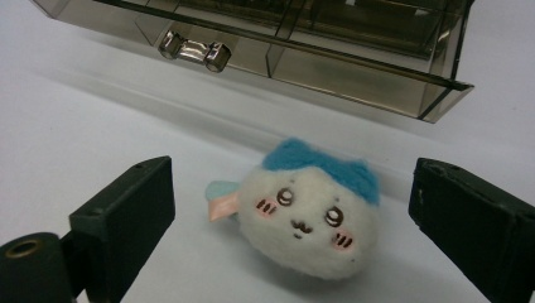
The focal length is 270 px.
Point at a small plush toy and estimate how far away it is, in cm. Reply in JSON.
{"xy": [312, 219], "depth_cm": 10.7}
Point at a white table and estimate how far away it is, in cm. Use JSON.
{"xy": [81, 126], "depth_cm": 17.6}
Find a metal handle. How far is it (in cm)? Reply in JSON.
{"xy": [189, 49], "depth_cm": 12.7}
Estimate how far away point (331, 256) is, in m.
0.106
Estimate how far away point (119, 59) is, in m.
0.196
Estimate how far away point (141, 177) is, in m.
0.076
